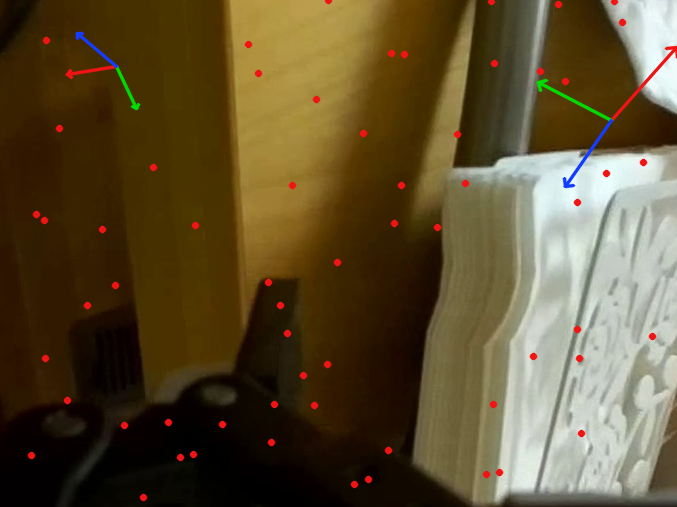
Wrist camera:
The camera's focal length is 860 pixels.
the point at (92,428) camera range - 11.0 cm
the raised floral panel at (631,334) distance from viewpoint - 27.9 cm
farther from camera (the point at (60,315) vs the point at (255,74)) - The point at (60,315)
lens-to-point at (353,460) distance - 9.6 cm
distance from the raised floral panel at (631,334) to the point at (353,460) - 20.6 cm
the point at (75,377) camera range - 106.6 cm
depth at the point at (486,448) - 22.9 cm
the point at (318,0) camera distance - 22.6 cm
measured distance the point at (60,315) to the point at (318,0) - 87.8 cm
